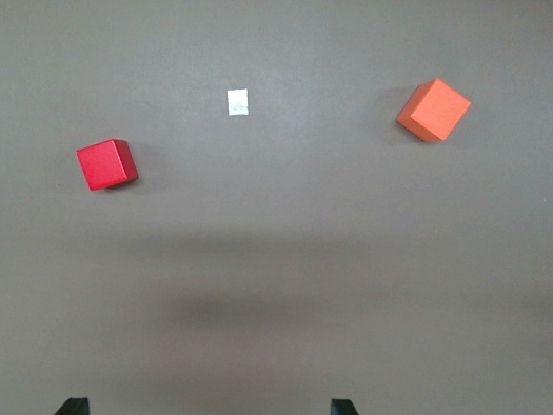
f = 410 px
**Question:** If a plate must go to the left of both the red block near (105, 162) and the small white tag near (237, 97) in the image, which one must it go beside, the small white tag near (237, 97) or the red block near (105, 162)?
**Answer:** the red block

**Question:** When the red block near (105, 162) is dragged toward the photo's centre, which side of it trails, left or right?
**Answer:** left

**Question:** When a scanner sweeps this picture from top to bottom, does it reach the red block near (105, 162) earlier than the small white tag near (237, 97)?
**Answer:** no

